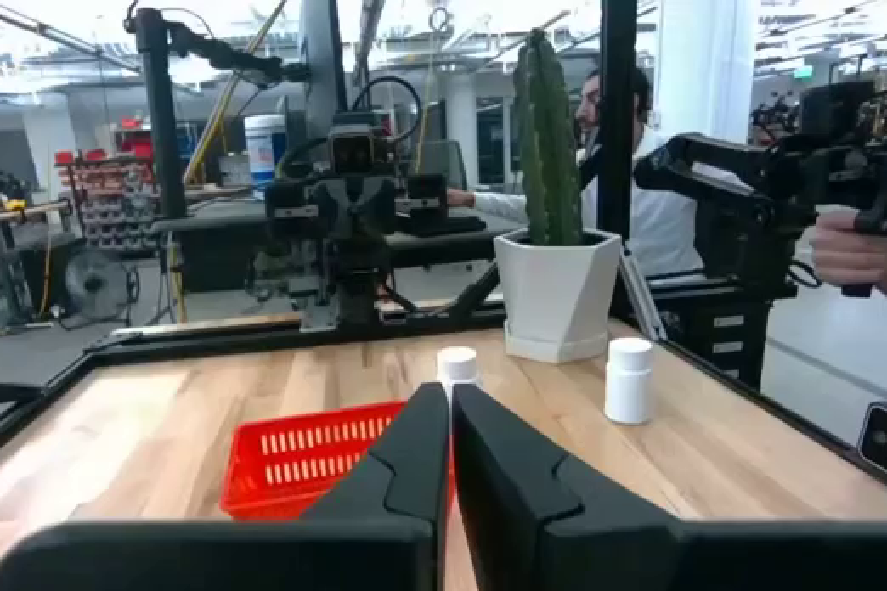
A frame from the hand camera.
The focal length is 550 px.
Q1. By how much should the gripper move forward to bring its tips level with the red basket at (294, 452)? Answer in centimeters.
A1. 25.0 centimeters

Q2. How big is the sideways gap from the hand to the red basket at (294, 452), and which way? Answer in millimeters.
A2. 89 millimeters to the left

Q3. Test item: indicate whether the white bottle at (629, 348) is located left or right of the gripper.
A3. right

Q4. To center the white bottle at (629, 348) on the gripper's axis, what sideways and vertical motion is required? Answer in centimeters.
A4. 18.9 centimeters to the right; 13.9 centimeters down

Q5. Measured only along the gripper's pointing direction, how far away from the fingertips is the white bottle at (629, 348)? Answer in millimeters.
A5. 342 millimeters

